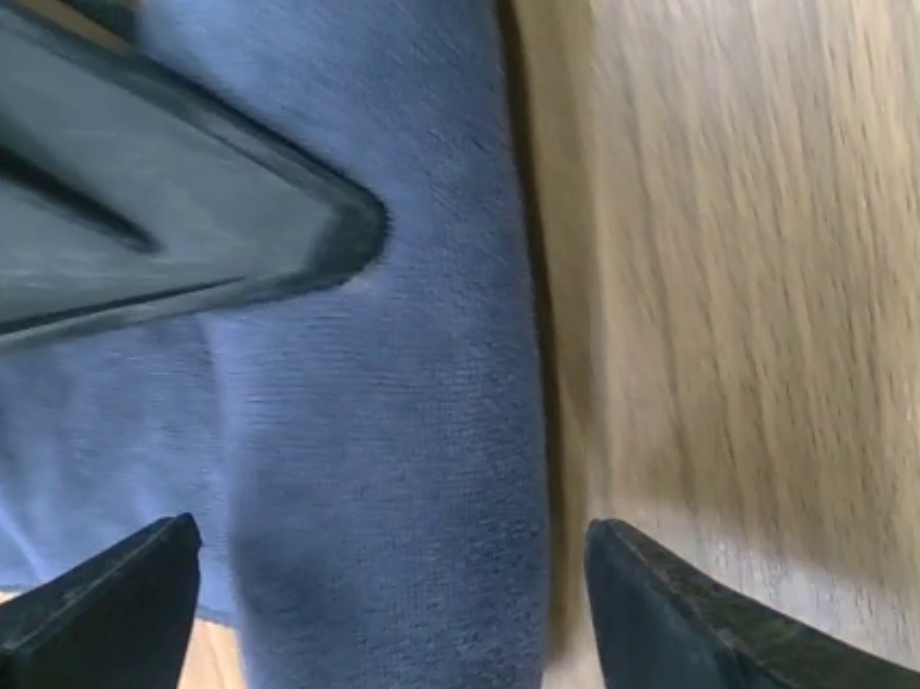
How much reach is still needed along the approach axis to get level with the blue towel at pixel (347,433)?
0.9 cm

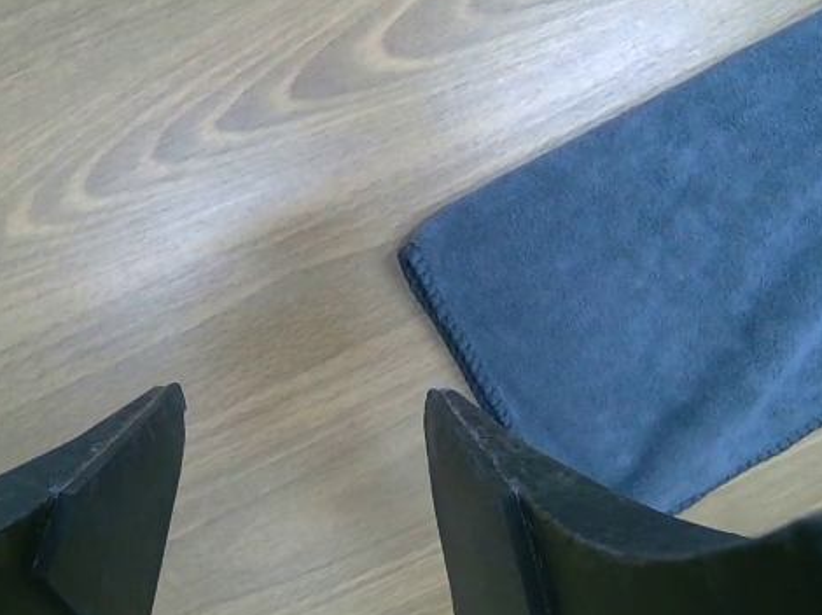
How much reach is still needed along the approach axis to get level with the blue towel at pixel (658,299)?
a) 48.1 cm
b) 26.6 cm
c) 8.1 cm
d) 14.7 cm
c) 8.1 cm

